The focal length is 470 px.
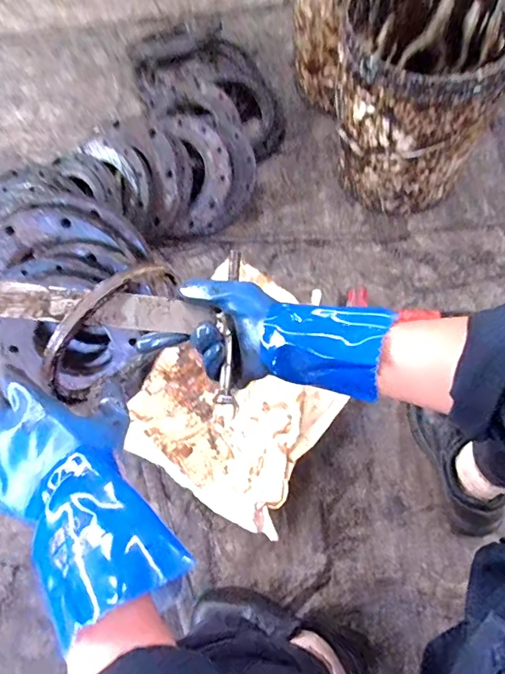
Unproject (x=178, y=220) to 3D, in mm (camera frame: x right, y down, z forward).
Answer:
(-141, -224, 927)

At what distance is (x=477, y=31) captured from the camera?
807 millimetres

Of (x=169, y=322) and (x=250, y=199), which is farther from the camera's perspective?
(x=250, y=199)

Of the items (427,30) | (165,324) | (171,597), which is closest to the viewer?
(165,324)

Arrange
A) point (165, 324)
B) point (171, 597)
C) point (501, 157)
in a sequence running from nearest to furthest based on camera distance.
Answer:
point (165, 324), point (171, 597), point (501, 157)

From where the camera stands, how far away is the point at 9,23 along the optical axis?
1270 mm

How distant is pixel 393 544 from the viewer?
29.13 inches

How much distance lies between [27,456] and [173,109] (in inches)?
35.01

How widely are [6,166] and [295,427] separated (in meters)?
0.870

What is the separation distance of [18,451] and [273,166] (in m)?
0.829

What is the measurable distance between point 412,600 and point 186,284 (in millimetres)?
600

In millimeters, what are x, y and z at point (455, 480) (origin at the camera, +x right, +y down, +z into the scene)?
(303, 215, 694)

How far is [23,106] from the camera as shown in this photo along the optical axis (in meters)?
1.164

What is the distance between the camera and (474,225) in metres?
0.929

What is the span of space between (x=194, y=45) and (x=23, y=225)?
63.0 centimetres

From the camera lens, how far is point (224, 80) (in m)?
1.008

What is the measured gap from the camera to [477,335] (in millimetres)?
357

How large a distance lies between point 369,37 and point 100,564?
3.037 feet

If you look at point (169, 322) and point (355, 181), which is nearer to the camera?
point (169, 322)

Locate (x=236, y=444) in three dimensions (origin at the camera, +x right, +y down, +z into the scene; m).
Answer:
(-0.026, 0.177, 0.776)

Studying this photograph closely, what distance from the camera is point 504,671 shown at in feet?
0.927

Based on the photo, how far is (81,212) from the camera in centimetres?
76.7

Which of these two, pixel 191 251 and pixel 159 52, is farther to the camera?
pixel 159 52
